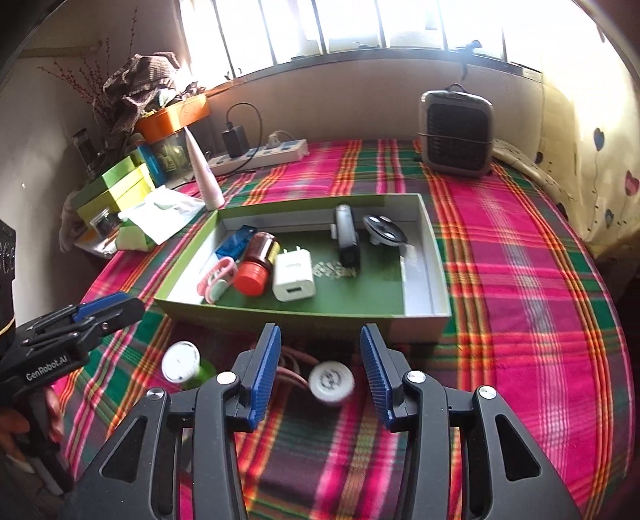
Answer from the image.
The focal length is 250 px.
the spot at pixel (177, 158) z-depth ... 57 cm
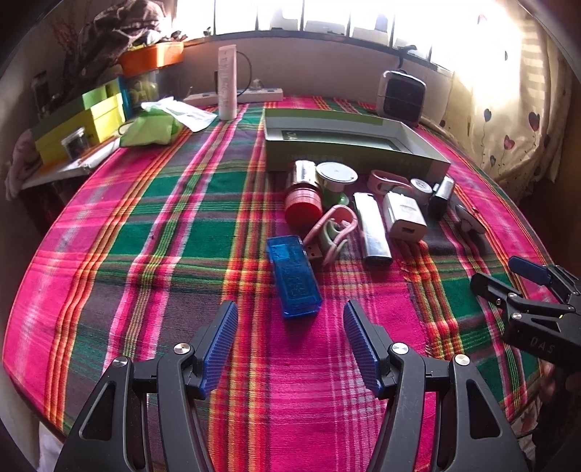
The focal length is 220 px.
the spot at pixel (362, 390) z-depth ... 10 cm
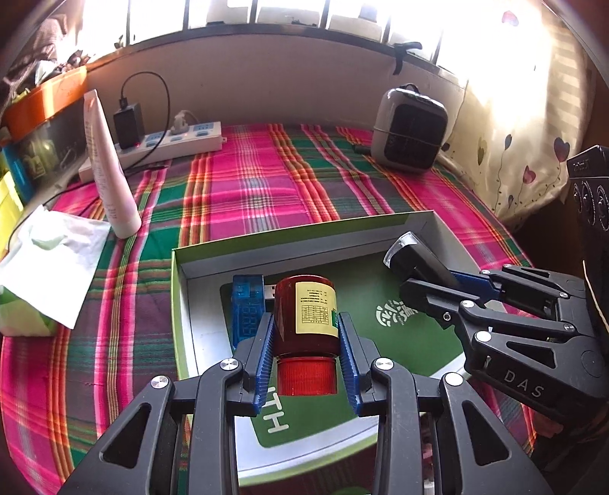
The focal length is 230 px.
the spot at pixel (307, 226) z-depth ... 17 cm
